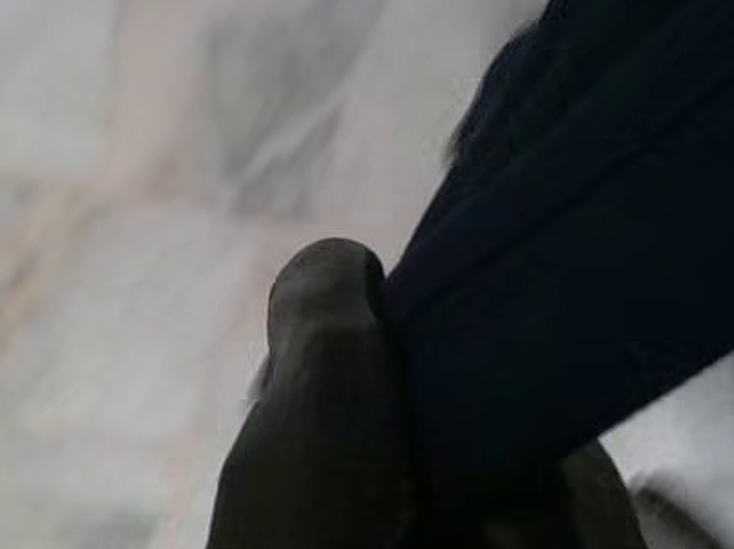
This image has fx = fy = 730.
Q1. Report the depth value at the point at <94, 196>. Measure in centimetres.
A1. 66.3cm

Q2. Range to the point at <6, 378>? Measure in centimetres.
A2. 66.2cm

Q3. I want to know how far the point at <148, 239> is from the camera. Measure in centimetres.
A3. 65.8cm

